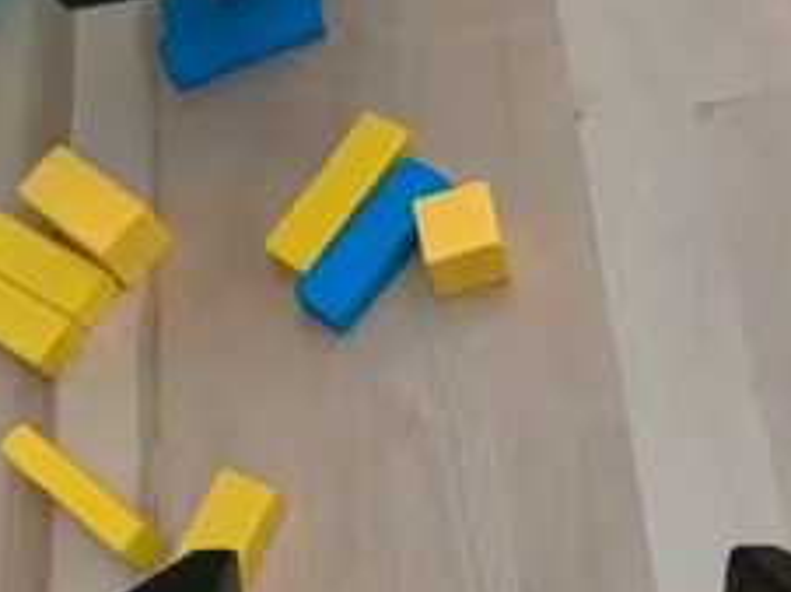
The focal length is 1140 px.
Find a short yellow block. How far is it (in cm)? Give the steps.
Position in the image: (71, 190)
Endpoints: (40, 166), (152, 260)
Size in pixels = √((152 - 40)² + (260 - 166)²) = 146 px
Physical size ≈ 6.6 cm
Distance from the camera = focal length · physical size / size in pixels = 1140 · 6.6 / 146 = 51.5 cm
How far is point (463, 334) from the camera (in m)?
0.448
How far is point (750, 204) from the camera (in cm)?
43.8
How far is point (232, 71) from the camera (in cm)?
52.8
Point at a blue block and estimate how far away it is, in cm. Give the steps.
Position in the image: (372, 243)
Endpoints: (316, 317), (432, 172)
Size in pixels = √((432 - 316)² + (317 - 172)²) = 186 px
Physical size ≈ 7.8 cm
Distance from the camera = focal length · physical size / size in pixels = 1140 · 7.8 / 186 = 47.8 cm
